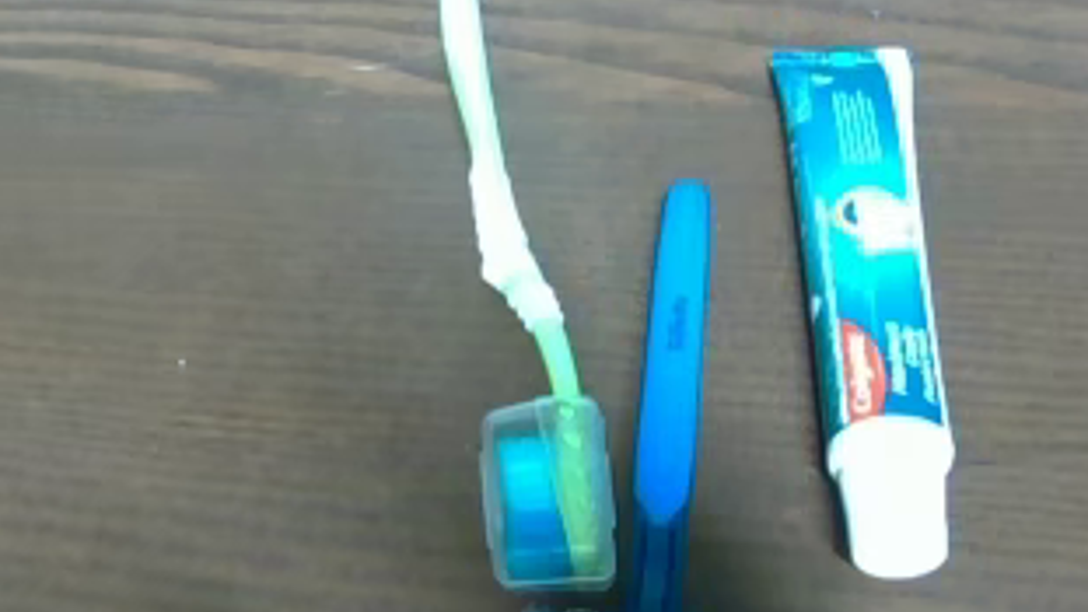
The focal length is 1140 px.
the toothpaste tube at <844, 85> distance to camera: 25.5 cm
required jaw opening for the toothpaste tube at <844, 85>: 2.2 cm
